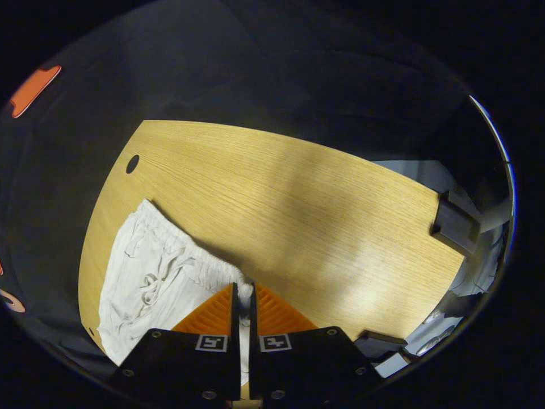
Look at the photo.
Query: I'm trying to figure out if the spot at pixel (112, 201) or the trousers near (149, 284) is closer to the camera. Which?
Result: the trousers near (149, 284)
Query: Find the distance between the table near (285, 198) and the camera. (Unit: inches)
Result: roughly 8.0 inches
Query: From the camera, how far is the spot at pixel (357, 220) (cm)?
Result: roughly 17.3 centimetres
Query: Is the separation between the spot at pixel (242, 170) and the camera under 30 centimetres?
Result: yes
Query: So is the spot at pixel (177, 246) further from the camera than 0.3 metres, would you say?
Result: no
